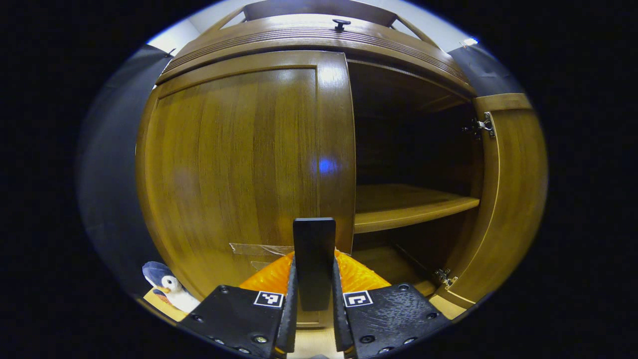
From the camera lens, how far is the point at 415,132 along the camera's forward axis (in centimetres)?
36.6

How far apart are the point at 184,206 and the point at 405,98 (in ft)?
1.262

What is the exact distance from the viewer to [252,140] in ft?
0.404

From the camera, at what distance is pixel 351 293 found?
0.065 metres

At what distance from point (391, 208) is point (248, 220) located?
0.166 m

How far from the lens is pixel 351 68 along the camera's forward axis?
0.491ft

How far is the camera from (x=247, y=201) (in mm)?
128

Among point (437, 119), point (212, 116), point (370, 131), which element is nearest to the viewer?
point (212, 116)

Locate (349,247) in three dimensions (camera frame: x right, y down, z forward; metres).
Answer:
(0.030, 0.071, 0.136)

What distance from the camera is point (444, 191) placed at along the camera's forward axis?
26.5 centimetres

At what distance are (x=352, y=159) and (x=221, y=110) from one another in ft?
0.427

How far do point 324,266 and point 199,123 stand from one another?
18.3cm

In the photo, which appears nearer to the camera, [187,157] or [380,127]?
[187,157]

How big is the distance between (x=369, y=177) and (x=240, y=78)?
1.455ft

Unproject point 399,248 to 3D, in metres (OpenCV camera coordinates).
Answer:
(0.278, 0.259, 0.442)

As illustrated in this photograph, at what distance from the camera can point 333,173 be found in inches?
5.13

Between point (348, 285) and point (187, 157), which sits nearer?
point (348, 285)

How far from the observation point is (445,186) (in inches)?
10.53

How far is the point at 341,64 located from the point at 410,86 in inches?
5.33

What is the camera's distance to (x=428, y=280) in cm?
25.8

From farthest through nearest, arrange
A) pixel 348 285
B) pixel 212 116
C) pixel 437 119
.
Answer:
pixel 437 119, pixel 212 116, pixel 348 285

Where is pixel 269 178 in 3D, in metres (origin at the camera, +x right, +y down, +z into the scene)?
(-0.040, -0.002, 0.128)

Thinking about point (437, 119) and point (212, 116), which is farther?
point (437, 119)
